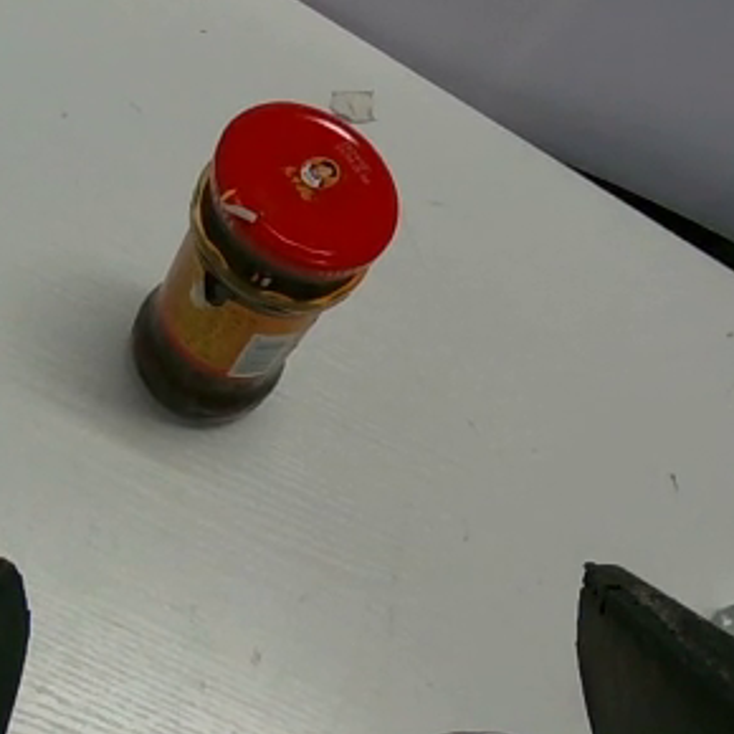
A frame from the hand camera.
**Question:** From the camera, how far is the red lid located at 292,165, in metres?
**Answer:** around 0.328m

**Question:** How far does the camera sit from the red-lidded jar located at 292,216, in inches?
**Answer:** around 12.6in

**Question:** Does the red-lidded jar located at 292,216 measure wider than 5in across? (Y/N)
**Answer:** N

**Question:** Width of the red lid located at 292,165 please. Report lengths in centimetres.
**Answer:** around 6.3cm

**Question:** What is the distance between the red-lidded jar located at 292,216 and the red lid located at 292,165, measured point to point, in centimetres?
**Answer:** around 2.0cm

